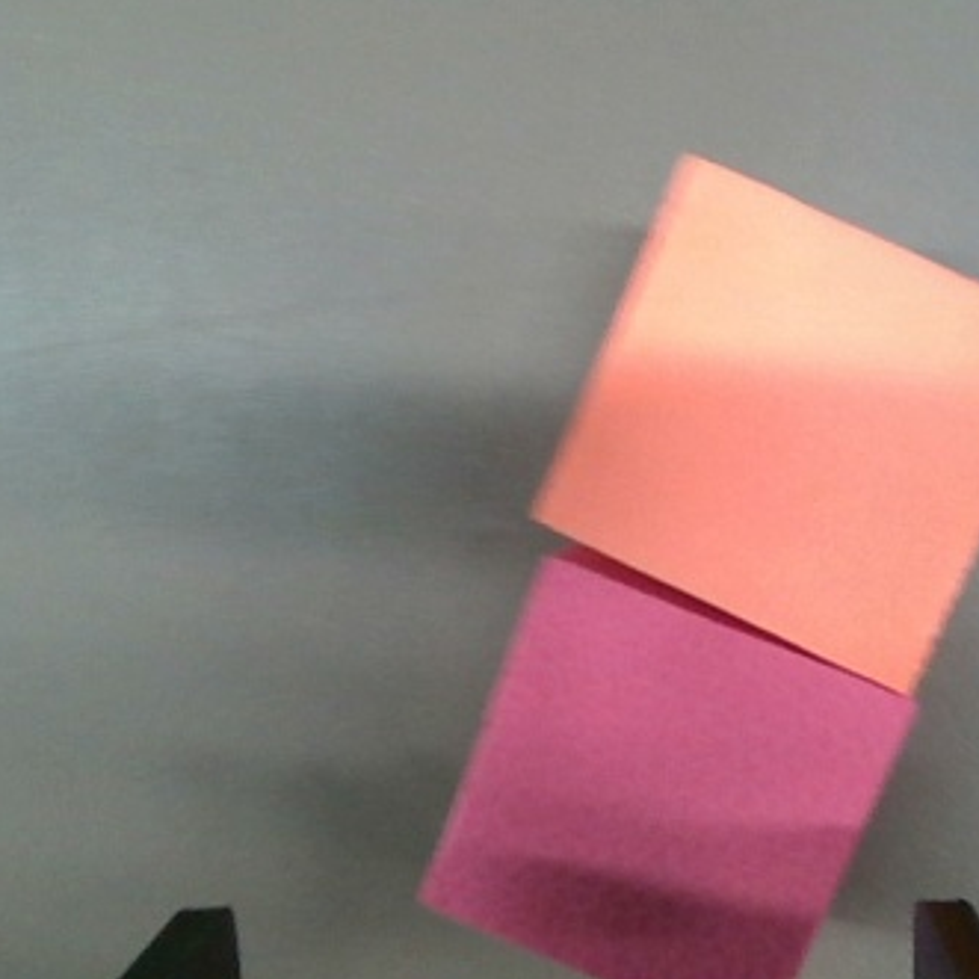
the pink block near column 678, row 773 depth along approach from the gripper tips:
0.011 m.
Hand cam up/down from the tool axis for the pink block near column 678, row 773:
Up.
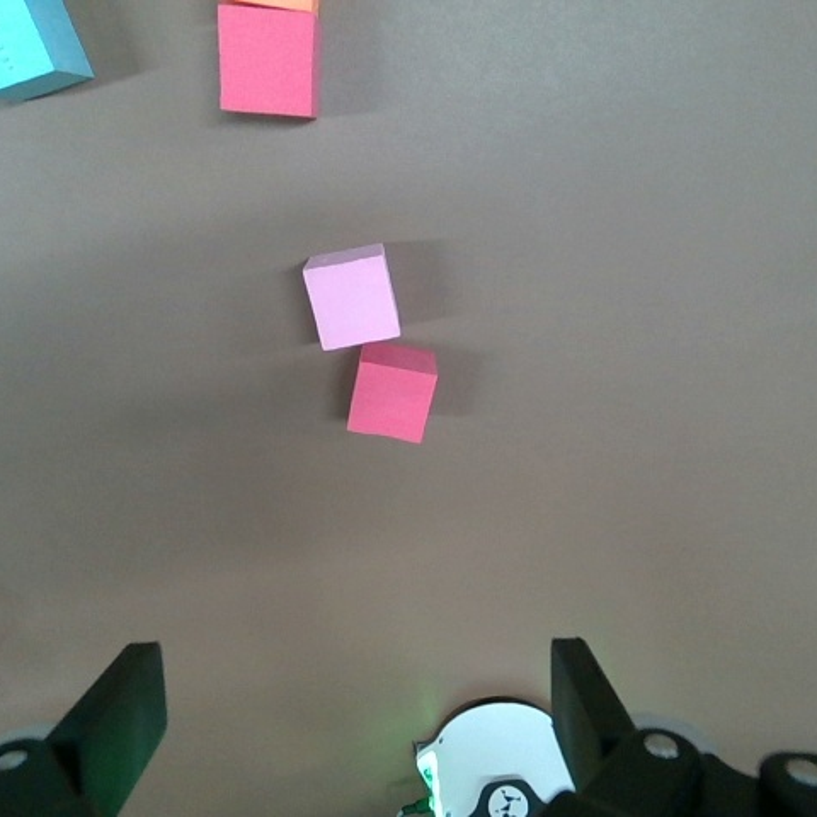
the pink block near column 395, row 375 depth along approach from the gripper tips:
0.346 m.
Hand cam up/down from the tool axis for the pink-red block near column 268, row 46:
Up.
